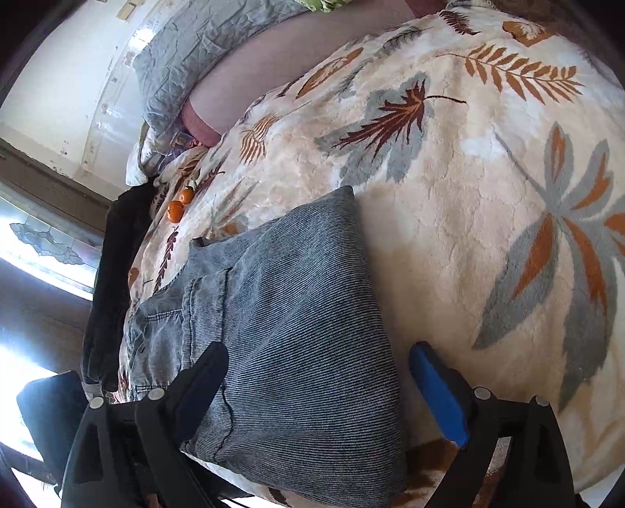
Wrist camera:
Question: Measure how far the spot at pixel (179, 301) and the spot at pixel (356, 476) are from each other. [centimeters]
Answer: 29.0 cm

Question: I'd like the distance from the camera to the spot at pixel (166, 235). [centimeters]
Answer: 47.7 cm

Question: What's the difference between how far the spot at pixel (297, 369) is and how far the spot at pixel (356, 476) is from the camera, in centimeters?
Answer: 4.2 cm

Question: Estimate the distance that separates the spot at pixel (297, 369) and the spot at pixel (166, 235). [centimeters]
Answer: 51.3 cm

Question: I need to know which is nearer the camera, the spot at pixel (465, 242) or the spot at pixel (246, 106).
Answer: the spot at pixel (465, 242)

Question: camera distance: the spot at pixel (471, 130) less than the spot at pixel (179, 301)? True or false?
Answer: true

